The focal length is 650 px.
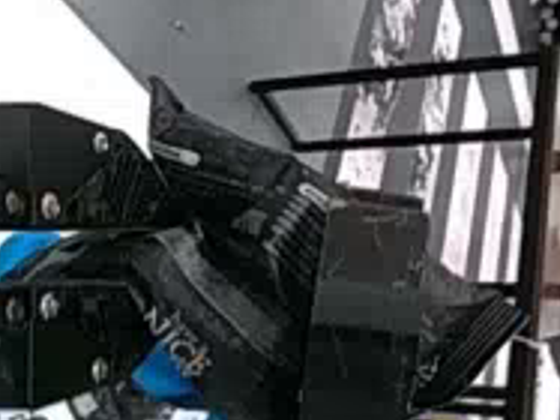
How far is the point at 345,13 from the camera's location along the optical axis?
2765 millimetres

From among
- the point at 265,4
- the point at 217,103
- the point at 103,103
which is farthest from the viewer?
the point at 265,4

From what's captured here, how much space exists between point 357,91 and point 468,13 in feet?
7.009

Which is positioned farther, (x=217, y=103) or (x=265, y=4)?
(x=265, y=4)

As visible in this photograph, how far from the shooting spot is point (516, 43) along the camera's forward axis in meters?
6.209

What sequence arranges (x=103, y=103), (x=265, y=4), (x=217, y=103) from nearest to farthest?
(x=103, y=103) < (x=217, y=103) < (x=265, y=4)

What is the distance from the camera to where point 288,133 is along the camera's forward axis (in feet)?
7.579

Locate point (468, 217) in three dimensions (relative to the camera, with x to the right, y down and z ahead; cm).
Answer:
(131.6, 5.0, 438.9)

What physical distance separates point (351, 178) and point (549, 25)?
19.354ft

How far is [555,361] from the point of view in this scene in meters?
1.320

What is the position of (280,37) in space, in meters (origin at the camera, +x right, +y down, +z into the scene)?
(0.010, -0.589, 2.299)

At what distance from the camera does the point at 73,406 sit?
0.458 m

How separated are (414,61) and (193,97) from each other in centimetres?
193.0

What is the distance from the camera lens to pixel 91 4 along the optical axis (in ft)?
5.205

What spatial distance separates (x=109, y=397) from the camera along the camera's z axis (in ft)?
1.574

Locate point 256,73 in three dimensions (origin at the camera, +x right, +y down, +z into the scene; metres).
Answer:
(-0.067, -0.436, 2.159)

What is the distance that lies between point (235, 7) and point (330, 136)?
0.716 m

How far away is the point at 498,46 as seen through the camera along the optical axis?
5425 millimetres

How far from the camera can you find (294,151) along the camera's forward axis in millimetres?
2355

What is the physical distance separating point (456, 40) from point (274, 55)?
2350mm

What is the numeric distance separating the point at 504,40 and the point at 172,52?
14.897 feet
